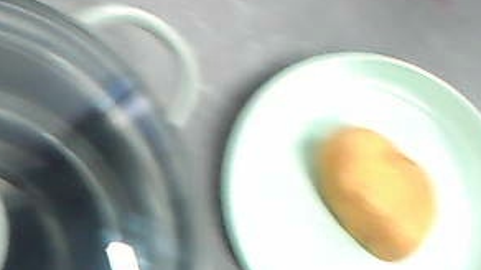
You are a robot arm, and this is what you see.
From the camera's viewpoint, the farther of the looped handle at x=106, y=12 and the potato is the potato.
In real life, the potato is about 86 millimeters long.
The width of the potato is 59 millimeters.
